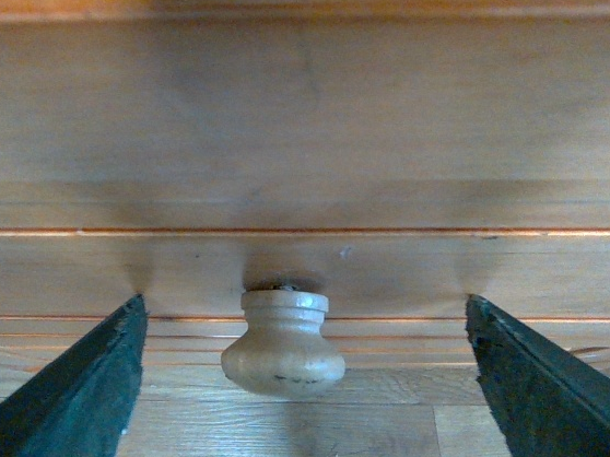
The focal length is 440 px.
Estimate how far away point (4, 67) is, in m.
0.04
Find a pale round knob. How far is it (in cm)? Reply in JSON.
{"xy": [284, 341], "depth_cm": 8.8}
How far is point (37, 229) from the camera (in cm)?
6.9
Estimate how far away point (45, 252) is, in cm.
7.8
